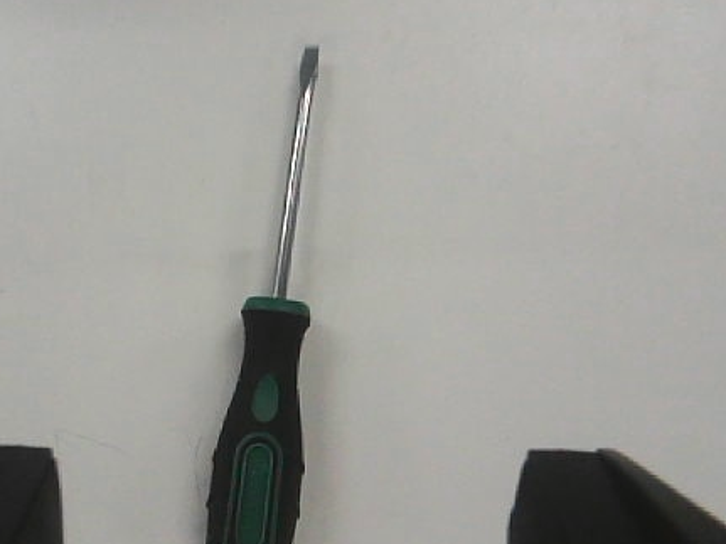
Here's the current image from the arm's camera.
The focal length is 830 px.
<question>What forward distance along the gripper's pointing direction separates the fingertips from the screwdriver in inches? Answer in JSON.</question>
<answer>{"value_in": 5.2}</answer>
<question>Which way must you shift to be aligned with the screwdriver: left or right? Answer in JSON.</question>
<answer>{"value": "left"}</answer>
